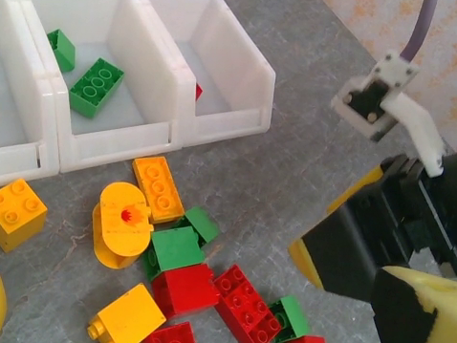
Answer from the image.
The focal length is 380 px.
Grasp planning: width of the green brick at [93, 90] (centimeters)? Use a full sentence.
The breadth of the green brick at [93, 90] is about 3.4 centimeters.

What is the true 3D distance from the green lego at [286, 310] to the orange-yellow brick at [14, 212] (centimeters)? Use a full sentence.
The green lego at [286, 310] and the orange-yellow brick at [14, 212] sit about 22.6 centimeters from each other.

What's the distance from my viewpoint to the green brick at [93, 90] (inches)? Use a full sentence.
The distance from the camera to the green brick at [93, 90] is 14.5 inches.

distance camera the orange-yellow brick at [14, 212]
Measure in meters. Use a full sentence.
In this image, the depth of the orange-yellow brick at [14, 212] is roughly 0.257 meters.

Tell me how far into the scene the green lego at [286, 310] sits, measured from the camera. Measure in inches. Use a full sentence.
From where the picture was taken, the green lego at [286, 310] is about 12.1 inches away.

